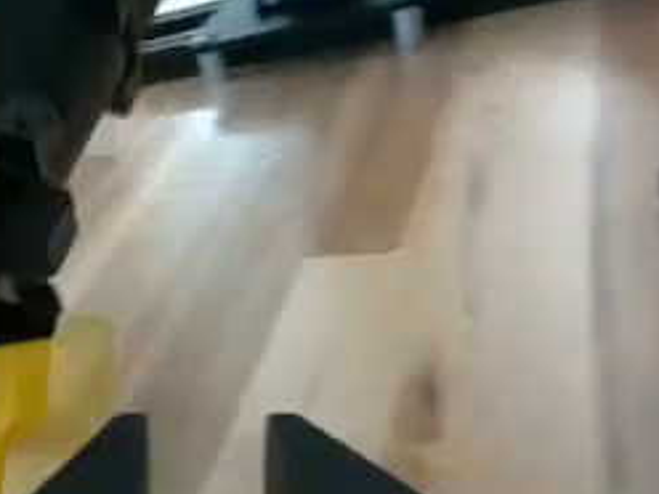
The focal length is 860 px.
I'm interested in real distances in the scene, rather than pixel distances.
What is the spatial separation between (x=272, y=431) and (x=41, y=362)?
0.08m

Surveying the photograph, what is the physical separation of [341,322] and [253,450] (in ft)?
0.18

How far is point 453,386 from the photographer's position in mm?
230

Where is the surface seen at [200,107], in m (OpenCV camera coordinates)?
(-0.069, -0.074, 0.456)

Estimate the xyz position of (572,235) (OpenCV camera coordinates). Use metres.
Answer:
(0.069, -0.003, 0.275)

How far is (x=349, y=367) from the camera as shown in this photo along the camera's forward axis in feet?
0.80

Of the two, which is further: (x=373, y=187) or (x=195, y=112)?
(x=195, y=112)

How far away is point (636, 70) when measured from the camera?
0.36 m

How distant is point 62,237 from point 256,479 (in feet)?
0.26

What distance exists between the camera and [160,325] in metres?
0.29

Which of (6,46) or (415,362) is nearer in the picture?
(6,46)

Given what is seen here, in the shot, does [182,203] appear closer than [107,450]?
No

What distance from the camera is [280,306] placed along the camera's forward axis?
28.0 centimetres

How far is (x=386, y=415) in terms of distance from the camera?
22.5cm

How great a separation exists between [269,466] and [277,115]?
33.4cm

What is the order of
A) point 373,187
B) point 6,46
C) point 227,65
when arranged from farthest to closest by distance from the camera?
point 227,65
point 373,187
point 6,46

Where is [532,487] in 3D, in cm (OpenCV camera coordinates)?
(4.3, 5.2, 19.6)

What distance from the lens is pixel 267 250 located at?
0.31 m

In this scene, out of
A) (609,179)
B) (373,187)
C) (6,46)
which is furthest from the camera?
(373,187)

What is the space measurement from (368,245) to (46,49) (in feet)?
0.48

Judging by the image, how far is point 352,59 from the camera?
453 millimetres

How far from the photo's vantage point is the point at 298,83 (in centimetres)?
44.6

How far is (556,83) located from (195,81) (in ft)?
0.69
